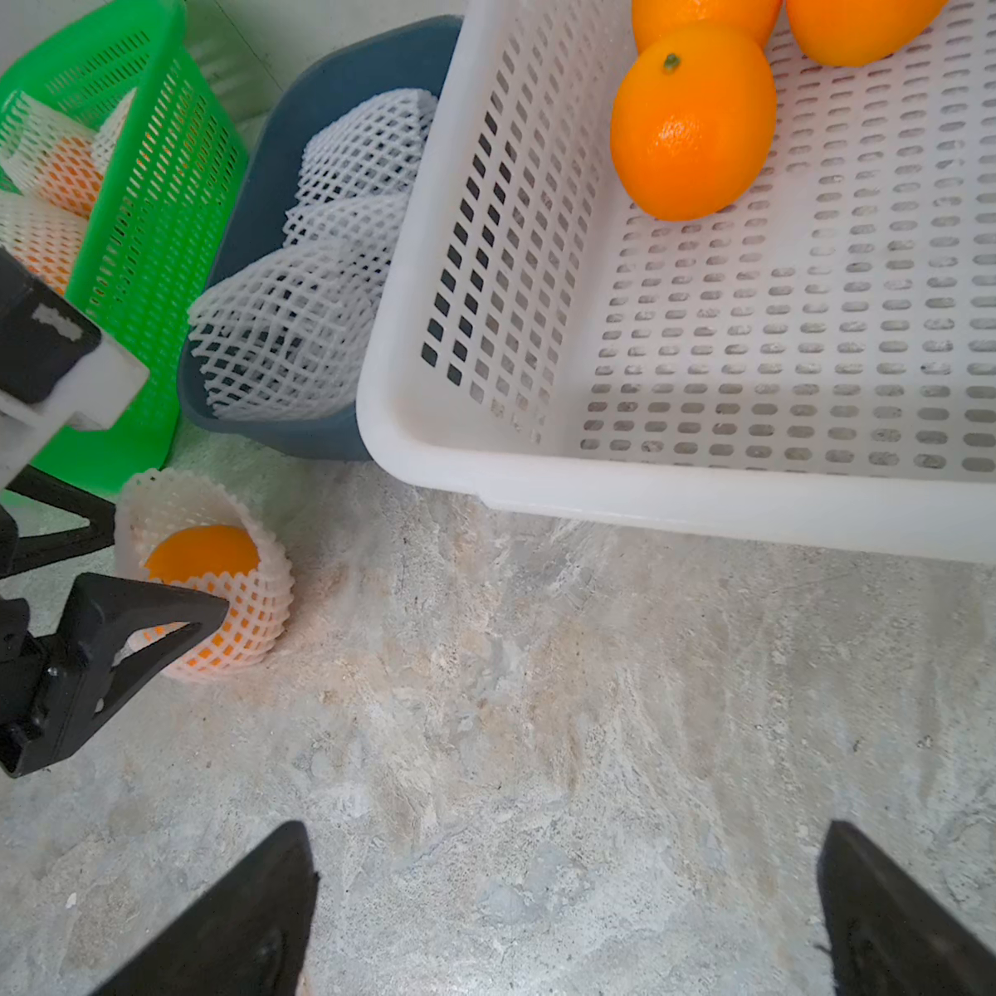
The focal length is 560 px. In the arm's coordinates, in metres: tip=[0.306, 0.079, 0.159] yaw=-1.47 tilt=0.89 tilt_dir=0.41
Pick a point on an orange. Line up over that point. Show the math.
Orange: pixel (695, 98)
Spot straight below the gripper: (693, 799)
Gap right in the picture ≈ 0.034 m
Gap up in the picture ≈ 0.264 m
Picture right, in the arm's axes = (cos(yaw), sin(yaw)) = (cos(-1.47), sin(-1.47)) = (0.101, -0.995)
Picture up, in the arm's axes = (-sin(yaw), cos(yaw)) = (0.995, 0.101)
Move = gap right × picture right + gap up × picture up = 0.034 × (0.101, -0.995) + 0.264 × (0.995, 0.101) = (0.266, -0.007) m
New position = tip + move = (0.306, 0.079) + (0.266, -0.007) = (0.572, 0.072) m
Distance to move = √(0.266² + (-0.007)²) = 0.266 m
Lined up before the move (within 0.02 m)? 0.266 ≥ 0.02, so no
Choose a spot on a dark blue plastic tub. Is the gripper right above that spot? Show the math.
Dark blue plastic tub: pixel (407, 56)
Spot straight below the gripper: (693, 799)
Gap right in the picture ≈ -0.130 m
Gap up in the picture ≈ 0.389 m
Picture right, in the arm's axes = (cos(yaw), sin(yaw)) = (cos(-1.47), sin(-1.47)) = (0.101, -0.995)
Picture up, in the arm's axes = (-sin(yaw), cos(yaw)) = (0.995, 0.101)
Move = gap right × picture right + gap up × picture up = -0.130 × (0.101, -0.995) + 0.389 × (0.995, 0.101) = (0.374, 0.169) m
New position = tip + move = (0.306, 0.079) + (0.374, 0.169) = (0.680, 0.248) m
Distance to move = √(0.374² + 0.169²) = 0.410 m
Lined up (within 0.02 m)? 0.410 ≥ 0.02, so no
